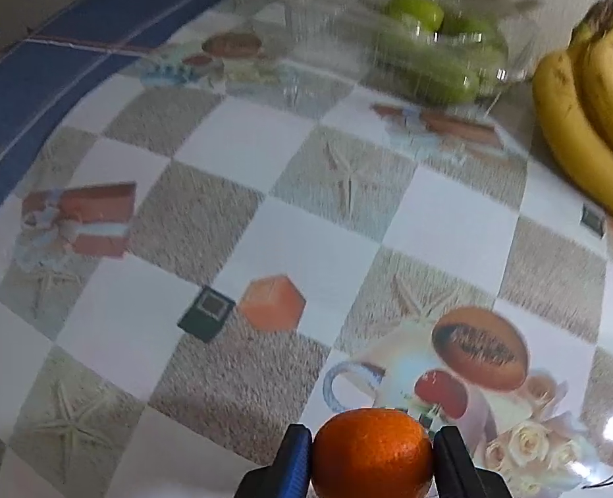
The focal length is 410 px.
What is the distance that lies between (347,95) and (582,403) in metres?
0.244

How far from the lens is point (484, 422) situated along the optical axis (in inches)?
6.35

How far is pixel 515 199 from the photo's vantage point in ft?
0.740

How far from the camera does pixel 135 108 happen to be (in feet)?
0.853

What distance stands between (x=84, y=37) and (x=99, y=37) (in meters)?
0.024

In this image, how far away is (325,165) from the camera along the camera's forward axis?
0.231 meters

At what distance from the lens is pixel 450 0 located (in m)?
0.299

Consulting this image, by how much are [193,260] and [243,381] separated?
0.222ft

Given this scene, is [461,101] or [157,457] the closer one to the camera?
[157,457]

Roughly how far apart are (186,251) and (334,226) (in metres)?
0.078

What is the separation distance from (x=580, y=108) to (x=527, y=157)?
55 millimetres

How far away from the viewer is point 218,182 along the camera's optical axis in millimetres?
226

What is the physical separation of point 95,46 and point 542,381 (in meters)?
0.460

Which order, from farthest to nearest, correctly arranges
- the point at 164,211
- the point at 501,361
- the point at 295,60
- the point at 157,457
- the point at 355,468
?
the point at 295,60, the point at 164,211, the point at 501,361, the point at 157,457, the point at 355,468

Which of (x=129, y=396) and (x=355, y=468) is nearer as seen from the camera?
(x=355, y=468)

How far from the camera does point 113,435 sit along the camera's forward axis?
0.158 meters

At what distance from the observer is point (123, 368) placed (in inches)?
6.87

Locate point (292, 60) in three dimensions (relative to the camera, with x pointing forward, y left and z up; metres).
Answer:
(0.296, 0.015, 0.150)

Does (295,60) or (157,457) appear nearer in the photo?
(157,457)

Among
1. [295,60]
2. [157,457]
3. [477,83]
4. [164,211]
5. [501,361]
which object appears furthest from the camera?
[295,60]

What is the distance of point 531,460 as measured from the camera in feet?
0.493

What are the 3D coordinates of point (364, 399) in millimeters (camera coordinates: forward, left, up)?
(168, -25, -66)

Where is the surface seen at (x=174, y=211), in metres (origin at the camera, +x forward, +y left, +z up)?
(0.217, 0.073, 0.023)
